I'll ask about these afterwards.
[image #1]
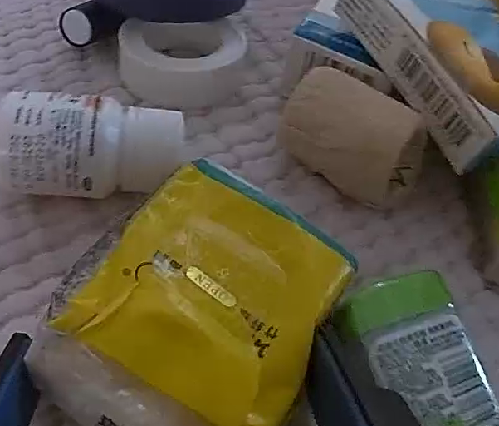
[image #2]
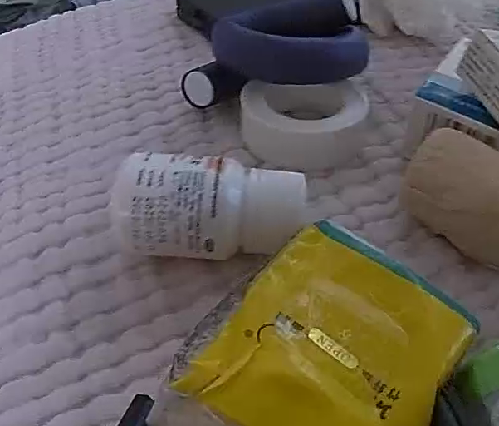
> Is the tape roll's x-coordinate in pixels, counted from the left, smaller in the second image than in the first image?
no
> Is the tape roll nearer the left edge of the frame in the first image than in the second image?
yes
